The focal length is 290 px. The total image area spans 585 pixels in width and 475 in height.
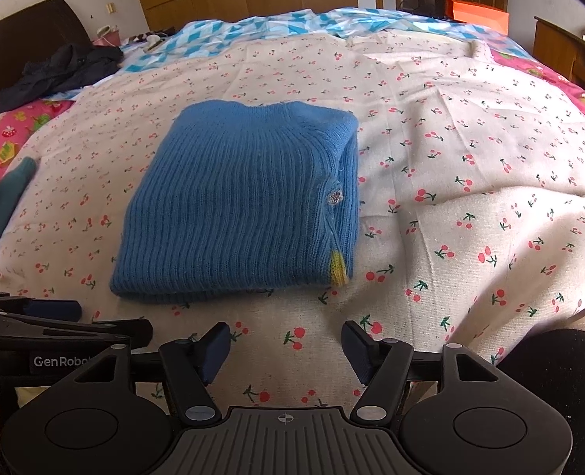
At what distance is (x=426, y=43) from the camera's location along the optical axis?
0.502m

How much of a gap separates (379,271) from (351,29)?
0.728m

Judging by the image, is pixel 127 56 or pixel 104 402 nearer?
pixel 104 402

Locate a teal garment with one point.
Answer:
[1,206]

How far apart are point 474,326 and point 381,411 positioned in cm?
13.7

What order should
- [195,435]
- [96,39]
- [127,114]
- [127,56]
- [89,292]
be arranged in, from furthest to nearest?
[96,39]
[127,56]
[127,114]
[89,292]
[195,435]

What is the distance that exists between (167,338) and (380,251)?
0.505 feet

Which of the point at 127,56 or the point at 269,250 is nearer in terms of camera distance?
the point at 269,250

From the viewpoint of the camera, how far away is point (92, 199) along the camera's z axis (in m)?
0.285

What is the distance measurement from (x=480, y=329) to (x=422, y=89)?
293 millimetres

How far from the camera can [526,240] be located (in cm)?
17.8

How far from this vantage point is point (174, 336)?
0.563 ft

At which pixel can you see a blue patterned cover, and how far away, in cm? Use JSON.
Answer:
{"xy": [270, 28], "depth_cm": 66.8}

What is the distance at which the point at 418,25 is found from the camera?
2.066 ft

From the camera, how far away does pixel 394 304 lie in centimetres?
15.7

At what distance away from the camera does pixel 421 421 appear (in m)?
0.049

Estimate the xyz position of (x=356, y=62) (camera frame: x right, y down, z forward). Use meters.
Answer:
(0.102, -0.279, 0.397)

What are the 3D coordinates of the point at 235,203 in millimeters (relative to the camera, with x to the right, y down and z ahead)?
(-35, -21, 177)

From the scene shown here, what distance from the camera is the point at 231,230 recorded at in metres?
0.166
